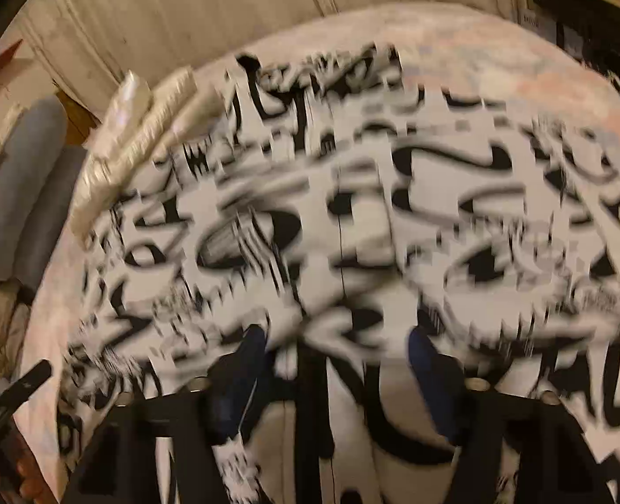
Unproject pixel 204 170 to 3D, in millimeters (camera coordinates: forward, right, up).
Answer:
(340, -145, 111)

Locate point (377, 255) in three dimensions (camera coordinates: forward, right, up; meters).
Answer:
(0.192, 0.048, -0.003)

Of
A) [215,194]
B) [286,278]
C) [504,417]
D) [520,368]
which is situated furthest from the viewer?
[215,194]

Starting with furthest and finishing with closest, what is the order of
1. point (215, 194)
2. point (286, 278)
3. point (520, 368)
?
point (215, 194)
point (286, 278)
point (520, 368)

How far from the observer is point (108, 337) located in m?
0.233

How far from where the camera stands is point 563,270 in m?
0.131

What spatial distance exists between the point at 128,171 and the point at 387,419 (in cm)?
45.9

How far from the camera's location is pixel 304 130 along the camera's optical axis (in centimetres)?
31.2

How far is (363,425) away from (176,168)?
0.406 meters

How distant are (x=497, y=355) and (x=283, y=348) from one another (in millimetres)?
138

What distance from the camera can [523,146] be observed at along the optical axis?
200 millimetres

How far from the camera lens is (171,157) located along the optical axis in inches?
14.38

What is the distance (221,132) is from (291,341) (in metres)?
0.347

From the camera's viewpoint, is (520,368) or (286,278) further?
(286,278)

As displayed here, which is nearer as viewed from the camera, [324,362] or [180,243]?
[324,362]

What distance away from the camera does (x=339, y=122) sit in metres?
0.300

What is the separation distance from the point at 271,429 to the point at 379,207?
0.182 meters

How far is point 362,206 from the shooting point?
8.71 inches

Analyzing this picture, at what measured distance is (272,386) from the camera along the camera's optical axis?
156 millimetres

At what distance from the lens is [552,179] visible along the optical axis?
0.561 ft

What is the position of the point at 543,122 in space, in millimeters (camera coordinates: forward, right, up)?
(207, 276, 164)

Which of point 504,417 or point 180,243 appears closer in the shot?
point 504,417

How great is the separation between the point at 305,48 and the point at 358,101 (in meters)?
0.412
